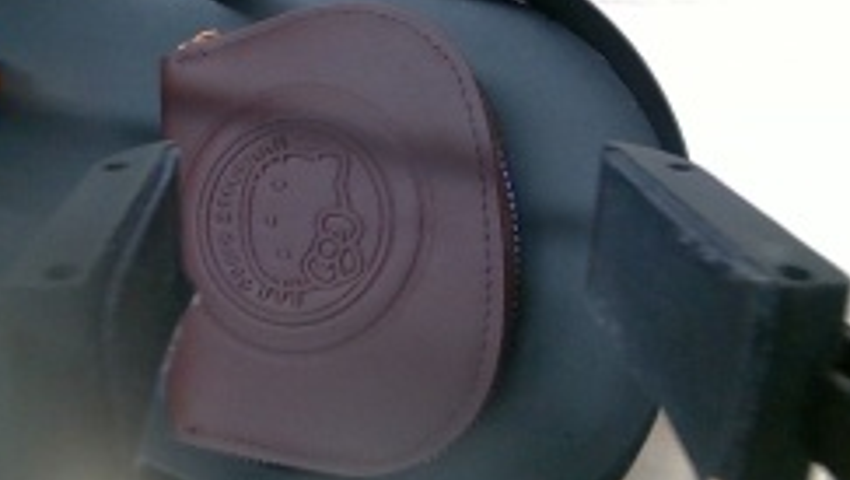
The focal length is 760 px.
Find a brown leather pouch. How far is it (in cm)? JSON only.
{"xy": [351, 243], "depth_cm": 17.4}
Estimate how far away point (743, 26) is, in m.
0.177
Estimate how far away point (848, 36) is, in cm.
16.8
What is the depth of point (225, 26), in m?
0.233
